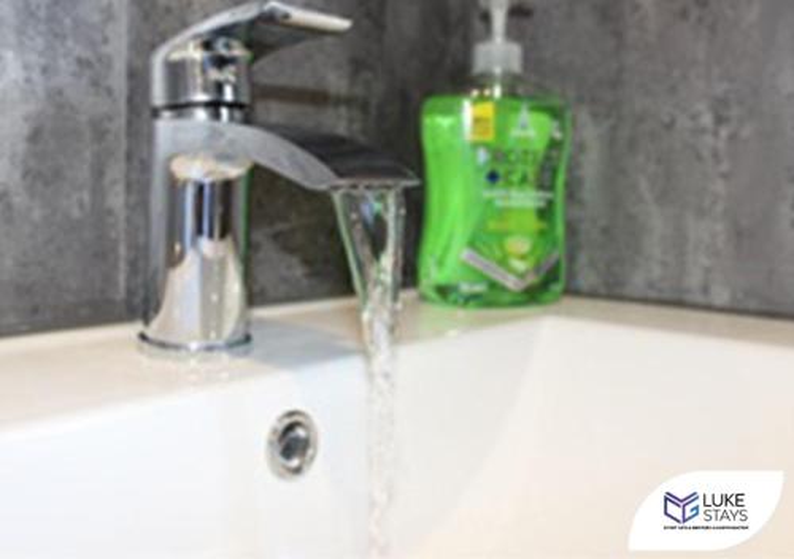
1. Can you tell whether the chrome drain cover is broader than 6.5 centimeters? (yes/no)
no
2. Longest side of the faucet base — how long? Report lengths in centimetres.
5.1
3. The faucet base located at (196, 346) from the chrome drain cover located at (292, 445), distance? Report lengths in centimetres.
6.5
